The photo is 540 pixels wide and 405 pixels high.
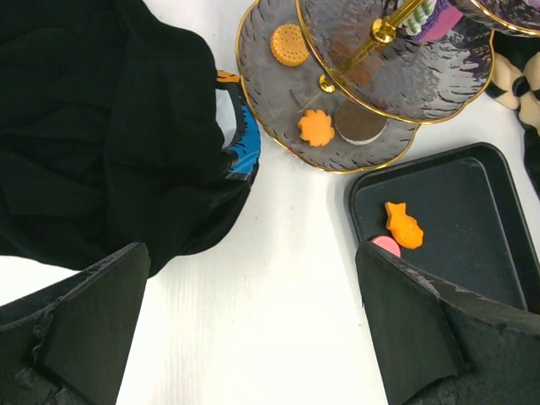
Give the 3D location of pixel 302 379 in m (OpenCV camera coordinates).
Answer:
(0.034, 0.189, 0.389)

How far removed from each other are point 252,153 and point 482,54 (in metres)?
0.23

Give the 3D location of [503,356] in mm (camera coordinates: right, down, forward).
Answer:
(40, 26, 63)

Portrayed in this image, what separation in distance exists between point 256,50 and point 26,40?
8.83 inches

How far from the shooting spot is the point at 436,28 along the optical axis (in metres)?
0.33

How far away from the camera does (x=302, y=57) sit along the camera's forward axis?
0.42 metres

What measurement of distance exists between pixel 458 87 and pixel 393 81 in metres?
0.06

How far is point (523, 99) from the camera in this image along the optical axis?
0.50 meters

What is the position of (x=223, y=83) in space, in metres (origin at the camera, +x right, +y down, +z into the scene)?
(-0.045, -0.113, 0.343)

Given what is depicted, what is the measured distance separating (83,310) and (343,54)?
0.927 feet

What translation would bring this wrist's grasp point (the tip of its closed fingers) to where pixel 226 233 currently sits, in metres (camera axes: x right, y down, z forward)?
(-0.038, 0.013, 0.226)

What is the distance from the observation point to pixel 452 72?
0.33m

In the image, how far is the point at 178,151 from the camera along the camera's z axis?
28.8cm

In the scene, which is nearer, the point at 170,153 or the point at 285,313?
the point at 170,153

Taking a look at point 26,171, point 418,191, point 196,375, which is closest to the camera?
point 26,171

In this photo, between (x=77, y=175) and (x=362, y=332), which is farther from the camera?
(x=362, y=332)

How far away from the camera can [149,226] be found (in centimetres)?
29.6

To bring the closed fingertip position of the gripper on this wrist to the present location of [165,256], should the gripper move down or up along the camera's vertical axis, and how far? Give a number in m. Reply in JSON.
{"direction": "down", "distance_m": 0.027}

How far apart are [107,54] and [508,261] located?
539 mm

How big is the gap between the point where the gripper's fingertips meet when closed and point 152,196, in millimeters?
172

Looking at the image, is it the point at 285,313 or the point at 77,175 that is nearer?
the point at 77,175

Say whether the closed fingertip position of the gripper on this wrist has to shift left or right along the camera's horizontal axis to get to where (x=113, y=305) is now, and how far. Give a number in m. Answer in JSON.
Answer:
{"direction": "left", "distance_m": 0.040}

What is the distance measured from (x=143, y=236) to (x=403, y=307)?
0.24 meters

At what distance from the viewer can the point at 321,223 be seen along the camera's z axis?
0.42 metres

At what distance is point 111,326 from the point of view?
0.11m

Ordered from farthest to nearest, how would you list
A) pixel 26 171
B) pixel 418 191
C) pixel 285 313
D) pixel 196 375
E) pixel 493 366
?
pixel 418 191 > pixel 285 313 > pixel 196 375 > pixel 26 171 > pixel 493 366

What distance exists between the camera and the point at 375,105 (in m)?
0.29
